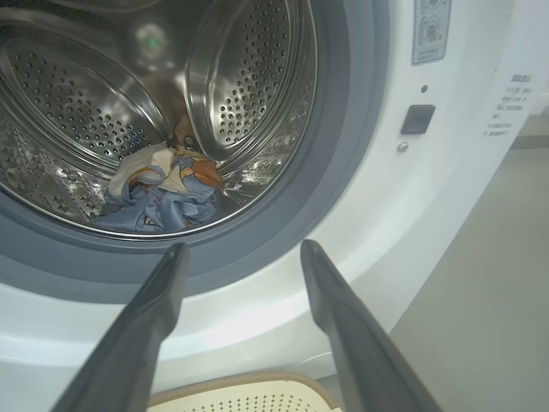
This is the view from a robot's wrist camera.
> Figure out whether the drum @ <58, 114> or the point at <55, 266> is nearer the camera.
The point at <55, 266>
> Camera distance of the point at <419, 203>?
Approximately 243 mm
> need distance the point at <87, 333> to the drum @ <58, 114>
Approximately 312 mm
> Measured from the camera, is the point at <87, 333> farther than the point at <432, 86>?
Yes
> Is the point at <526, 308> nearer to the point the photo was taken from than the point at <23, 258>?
No
